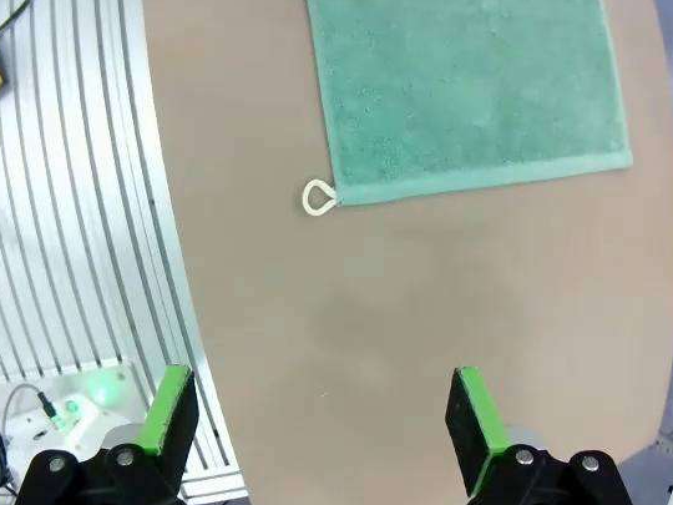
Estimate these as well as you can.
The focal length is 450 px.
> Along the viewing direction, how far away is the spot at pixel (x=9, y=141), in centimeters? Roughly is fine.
43 cm.
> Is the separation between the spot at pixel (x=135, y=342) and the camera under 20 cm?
No.
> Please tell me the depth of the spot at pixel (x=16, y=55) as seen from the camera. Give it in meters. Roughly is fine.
0.41 m.
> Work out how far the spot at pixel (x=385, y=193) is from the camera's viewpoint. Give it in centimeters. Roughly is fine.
39 cm.
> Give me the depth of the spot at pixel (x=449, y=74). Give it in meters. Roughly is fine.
0.38 m.
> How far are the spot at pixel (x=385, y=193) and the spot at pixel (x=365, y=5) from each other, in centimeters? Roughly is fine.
17 cm.
